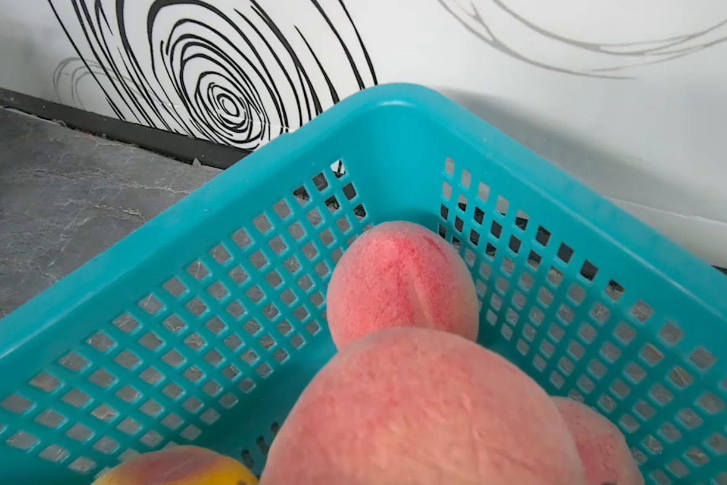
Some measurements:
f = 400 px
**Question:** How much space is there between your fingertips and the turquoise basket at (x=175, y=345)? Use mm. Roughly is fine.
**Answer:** I estimate 136 millimetres.

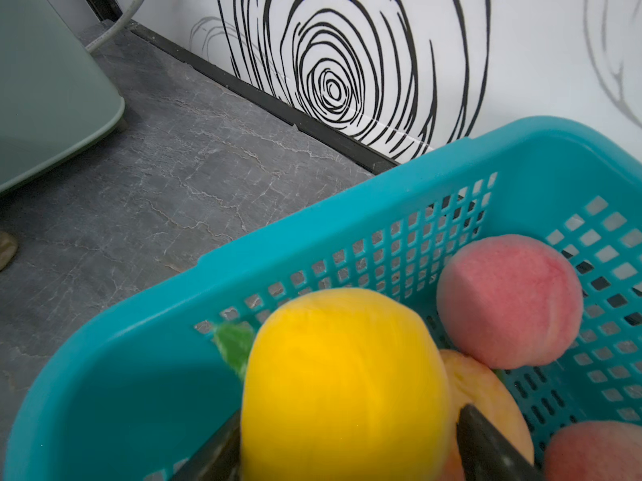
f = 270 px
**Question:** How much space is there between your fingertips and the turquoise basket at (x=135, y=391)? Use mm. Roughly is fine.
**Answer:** I estimate 83 millimetres.

